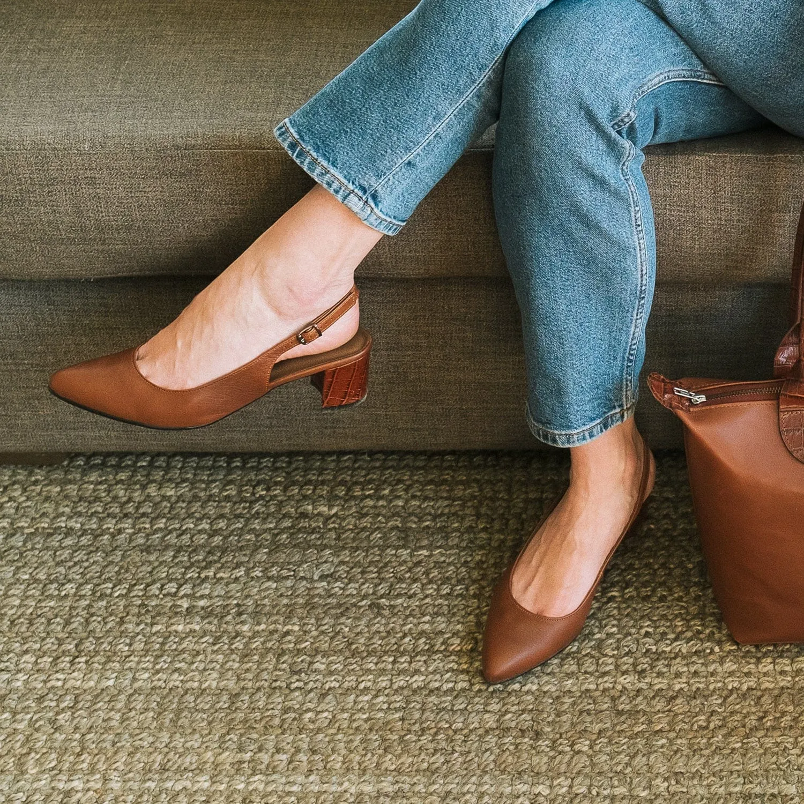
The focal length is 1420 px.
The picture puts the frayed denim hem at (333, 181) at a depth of 1.14 metres.
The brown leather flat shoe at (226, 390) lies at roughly 1.24 metres from the camera.
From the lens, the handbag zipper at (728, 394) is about 1.15 metres away.
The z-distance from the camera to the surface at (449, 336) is 1.37 metres.
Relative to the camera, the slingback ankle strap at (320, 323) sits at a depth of 1.23 metres.
